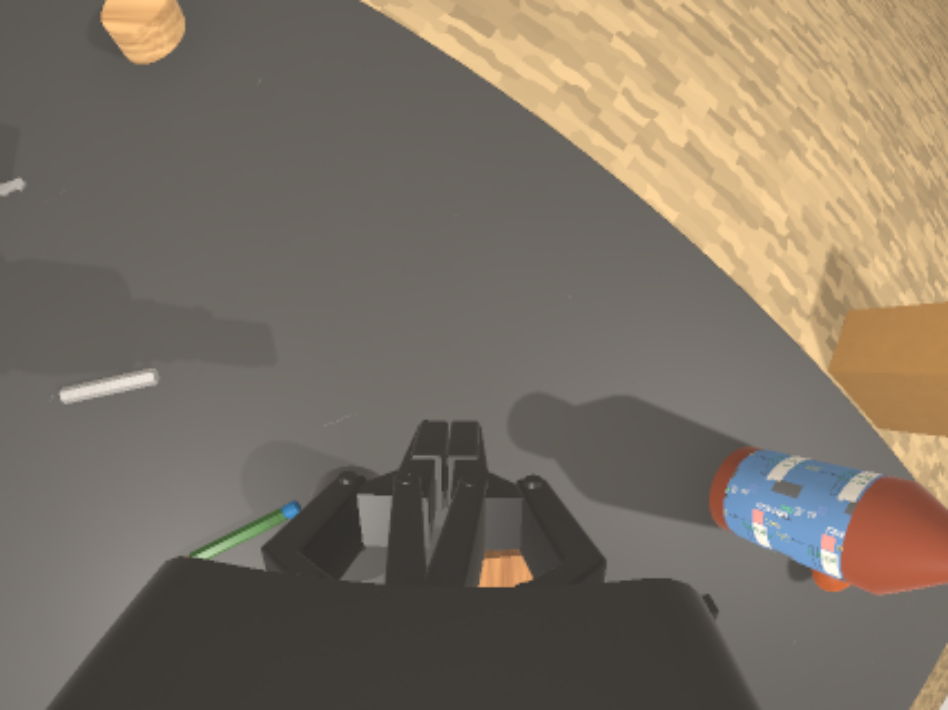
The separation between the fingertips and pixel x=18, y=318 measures 25.8 centimetres.
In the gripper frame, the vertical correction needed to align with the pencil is 7.7 centimetres down.
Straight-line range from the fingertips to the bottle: 19.7 centimetres.
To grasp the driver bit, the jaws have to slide left.
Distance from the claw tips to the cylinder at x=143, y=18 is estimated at 26.3 centimetres.
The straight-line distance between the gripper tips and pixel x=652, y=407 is 16.4 centimetres.
